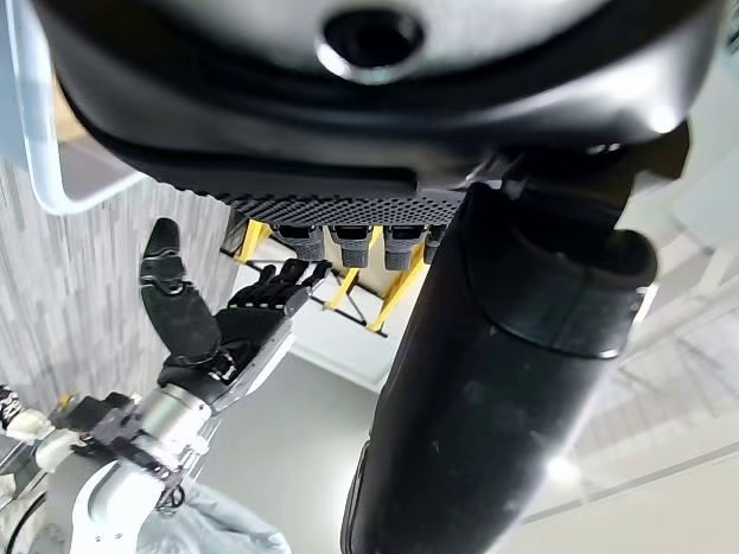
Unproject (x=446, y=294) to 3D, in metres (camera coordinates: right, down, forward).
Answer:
(0.015, 0.003, 0.067)

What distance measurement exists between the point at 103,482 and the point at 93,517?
0.028 m

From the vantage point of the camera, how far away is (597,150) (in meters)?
0.054

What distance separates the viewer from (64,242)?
1.161 m

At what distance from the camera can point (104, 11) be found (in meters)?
0.047

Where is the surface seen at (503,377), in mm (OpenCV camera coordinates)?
(25, 19, 64)

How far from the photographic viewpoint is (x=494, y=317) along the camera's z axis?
0.062 m

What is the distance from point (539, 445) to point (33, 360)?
1.705 metres

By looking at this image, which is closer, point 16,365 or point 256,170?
point 256,170

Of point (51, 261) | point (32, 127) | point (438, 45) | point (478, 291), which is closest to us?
point (438, 45)

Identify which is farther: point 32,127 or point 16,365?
point 16,365

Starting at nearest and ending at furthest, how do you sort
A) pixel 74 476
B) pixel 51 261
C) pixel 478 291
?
pixel 478 291 < pixel 74 476 < pixel 51 261

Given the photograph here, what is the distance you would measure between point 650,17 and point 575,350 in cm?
4.7

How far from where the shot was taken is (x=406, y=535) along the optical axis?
8.5cm

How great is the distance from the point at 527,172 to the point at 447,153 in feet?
0.046

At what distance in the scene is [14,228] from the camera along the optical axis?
978 millimetres

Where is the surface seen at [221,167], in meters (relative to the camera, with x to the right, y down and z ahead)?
(-0.025, -0.018, 0.064)

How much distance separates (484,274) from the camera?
0.062 m

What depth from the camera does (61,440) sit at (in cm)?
119.3

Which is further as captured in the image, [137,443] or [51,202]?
[51,202]

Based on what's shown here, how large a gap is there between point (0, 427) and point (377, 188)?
1729 millimetres

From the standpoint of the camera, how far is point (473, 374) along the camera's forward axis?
0.066m

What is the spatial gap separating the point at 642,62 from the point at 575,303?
0.109ft
